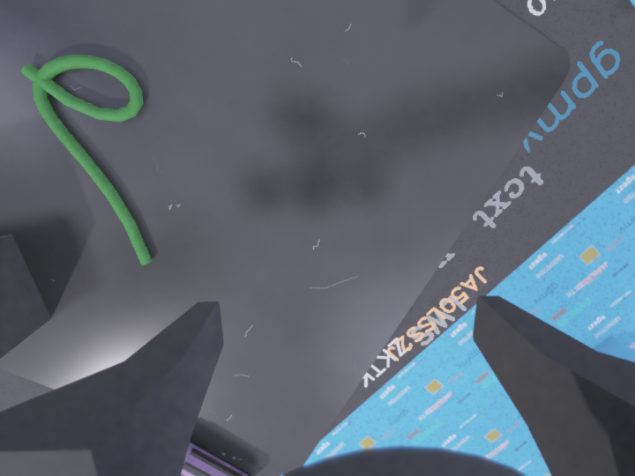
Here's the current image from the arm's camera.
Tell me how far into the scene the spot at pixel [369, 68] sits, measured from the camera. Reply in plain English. The camera's distance to the spot at pixel [369, 68] comes out to 199 mm.
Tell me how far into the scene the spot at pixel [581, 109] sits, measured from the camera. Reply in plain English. The camera's distance to the spot at pixel [581, 109] comes out to 211 mm.
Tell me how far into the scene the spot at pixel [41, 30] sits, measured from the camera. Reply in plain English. The camera's distance to the spot at pixel [41, 30] comes out to 189 mm.
